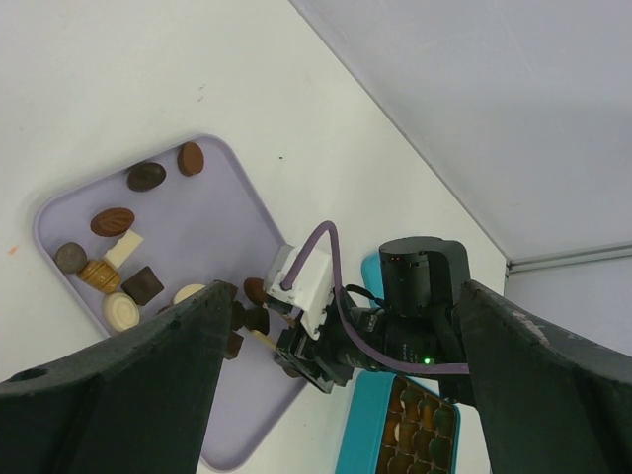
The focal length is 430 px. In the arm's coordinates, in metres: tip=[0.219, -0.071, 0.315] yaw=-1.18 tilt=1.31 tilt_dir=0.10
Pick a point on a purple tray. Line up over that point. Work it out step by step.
Purple tray: pixel (204, 224)
Where the gripper would land: (76, 338)
Error right in the picture ≈ 0.102 m
Error up in the picture ≈ 0.124 m
Picture right, in the arm's axes = (cos(yaw), sin(yaw)) = (cos(-1.18), sin(-1.18)) = (0.381, -0.925)
Picture up, in the arm's axes = (-sin(yaw), cos(yaw)) = (0.925, 0.381)
Move = error right * picture right + error up * picture up = 0.102 * (0.381, -0.925) + 0.124 * (0.925, 0.381) = (0.154, -0.047) m
Target = tip + move = (0.219, -0.071) + (0.154, -0.047) = (0.373, -0.118) m
Length of the move = sqrt(0.154^2 + (-0.047)^2) = 0.161 m
Lined up already (within 0.02 m)? 0.161 >= 0.02, so no
